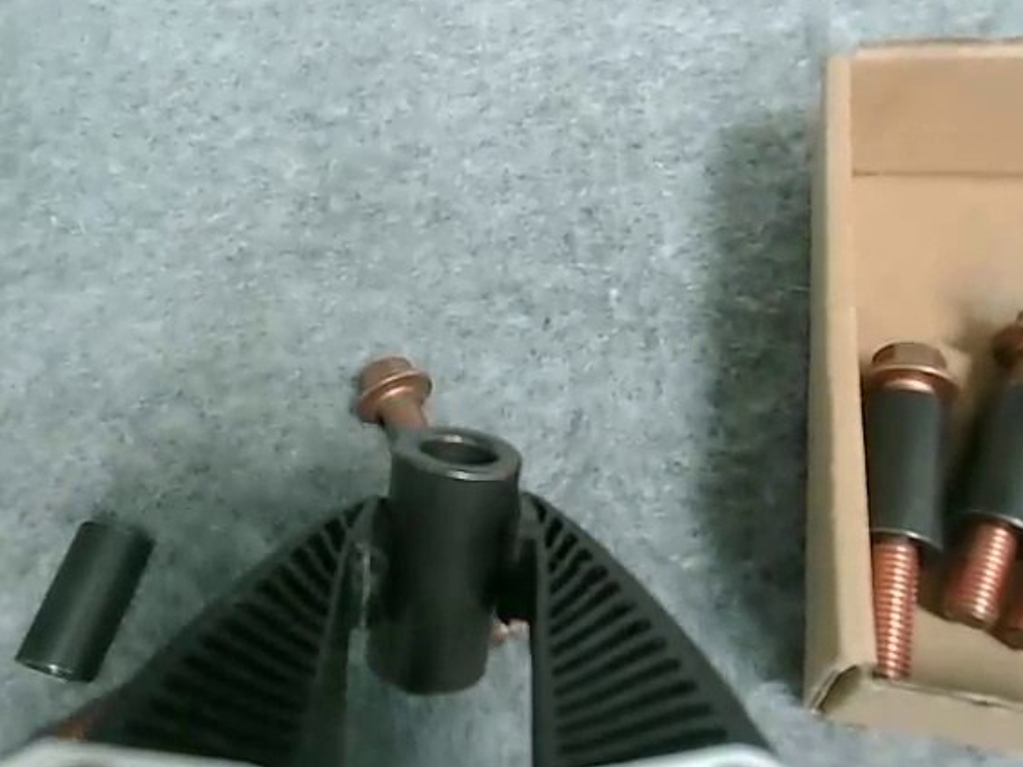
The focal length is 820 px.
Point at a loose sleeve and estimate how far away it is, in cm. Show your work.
Location: (86, 599)
Opposite edges: (51, 582), (124, 615)
Apparent size = sqrt((124 - 51)^2 + (615 - 582)^2) = 80 px
Actual size ≈ 1.8 cm
Depth = focal length * actual size / apparent size = 820 * 1.8 / 80 = 18.4 cm
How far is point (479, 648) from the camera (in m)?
0.126
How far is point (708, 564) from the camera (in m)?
0.179
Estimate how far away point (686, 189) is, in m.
0.241
